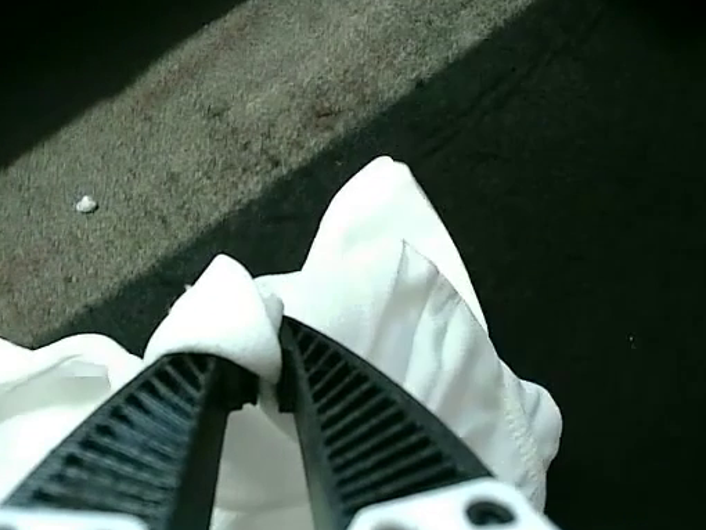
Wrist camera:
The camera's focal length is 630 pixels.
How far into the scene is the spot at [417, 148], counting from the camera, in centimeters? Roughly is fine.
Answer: It's about 31 cm away.
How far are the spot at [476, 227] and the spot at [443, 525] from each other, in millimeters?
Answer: I get 230 mm.
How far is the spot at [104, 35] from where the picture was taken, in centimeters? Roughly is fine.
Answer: About 36 cm.
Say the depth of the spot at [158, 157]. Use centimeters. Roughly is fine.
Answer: That's 32 cm.
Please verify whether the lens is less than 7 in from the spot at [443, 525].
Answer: Yes.
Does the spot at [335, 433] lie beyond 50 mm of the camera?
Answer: Yes.
